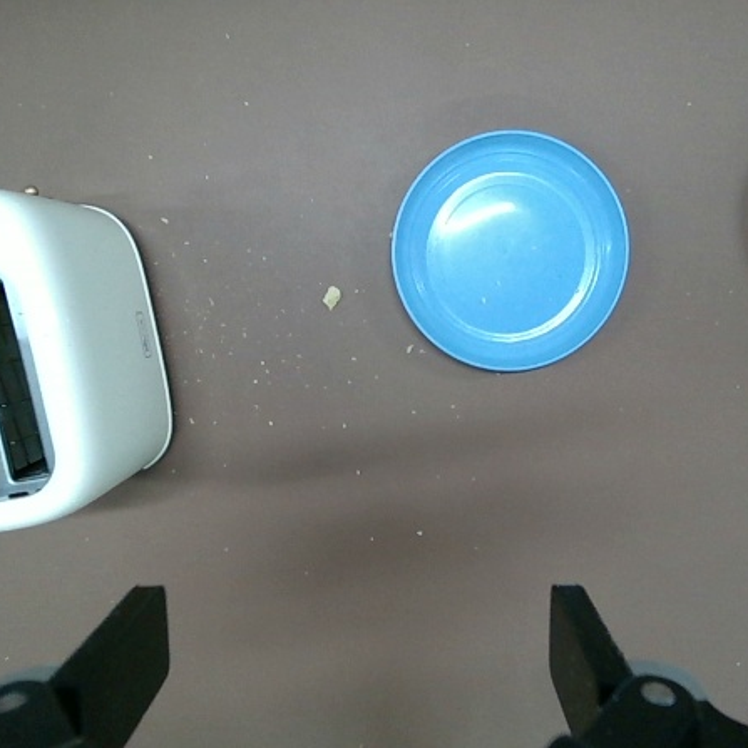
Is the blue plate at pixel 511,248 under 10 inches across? Yes.
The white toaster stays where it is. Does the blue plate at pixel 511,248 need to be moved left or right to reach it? Left.
